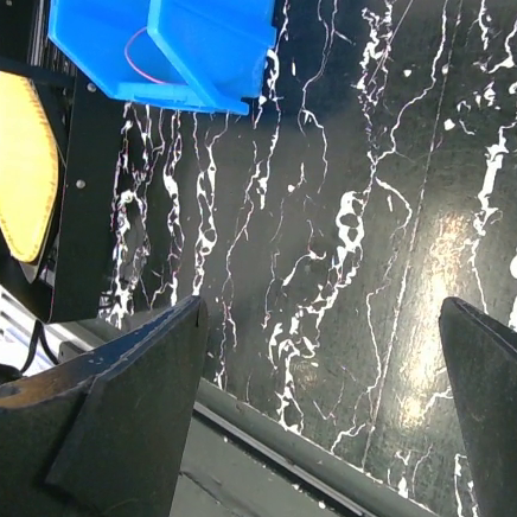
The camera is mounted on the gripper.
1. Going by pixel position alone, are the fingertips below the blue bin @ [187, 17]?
Yes.
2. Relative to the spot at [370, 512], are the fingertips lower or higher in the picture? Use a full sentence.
In the picture, the fingertips appear higher than the spot at [370, 512].
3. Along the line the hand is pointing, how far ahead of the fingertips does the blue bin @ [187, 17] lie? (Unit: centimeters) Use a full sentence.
The fingertips would come level with the blue bin after a forward move of 23.7 centimeters.
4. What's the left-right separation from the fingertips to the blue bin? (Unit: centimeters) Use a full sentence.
Lining my fingers up with the blue bin takes a sideways move of 9.2 centimeters left.
